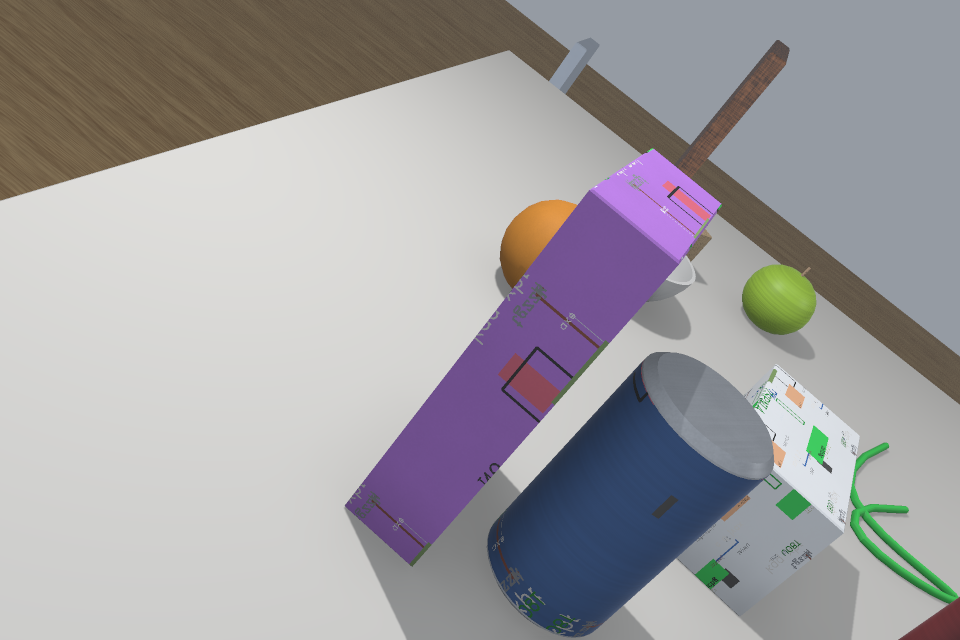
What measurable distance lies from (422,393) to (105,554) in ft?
0.647

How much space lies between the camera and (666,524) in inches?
13.85

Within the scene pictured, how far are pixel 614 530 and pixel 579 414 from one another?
18.9 centimetres

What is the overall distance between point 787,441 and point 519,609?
189mm

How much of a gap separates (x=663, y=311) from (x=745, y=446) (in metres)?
0.399

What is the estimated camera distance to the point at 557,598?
1.243 ft

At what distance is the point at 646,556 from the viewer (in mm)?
363

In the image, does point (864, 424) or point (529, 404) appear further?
point (864, 424)

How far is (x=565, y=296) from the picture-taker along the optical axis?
0.313 metres

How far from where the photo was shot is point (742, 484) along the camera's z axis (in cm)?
34.2

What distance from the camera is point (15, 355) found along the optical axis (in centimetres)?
34.3

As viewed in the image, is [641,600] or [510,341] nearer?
[510,341]

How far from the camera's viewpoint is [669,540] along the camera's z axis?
0.358 meters

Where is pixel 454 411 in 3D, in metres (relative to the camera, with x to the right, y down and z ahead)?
(-0.010, 0.035, 0.345)

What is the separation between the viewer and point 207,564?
1.060 feet

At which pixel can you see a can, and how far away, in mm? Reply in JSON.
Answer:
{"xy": [628, 494], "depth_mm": 351}

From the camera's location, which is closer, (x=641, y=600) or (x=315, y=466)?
(x=315, y=466)

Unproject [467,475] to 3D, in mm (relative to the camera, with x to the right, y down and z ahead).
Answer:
(-5, 61, 352)
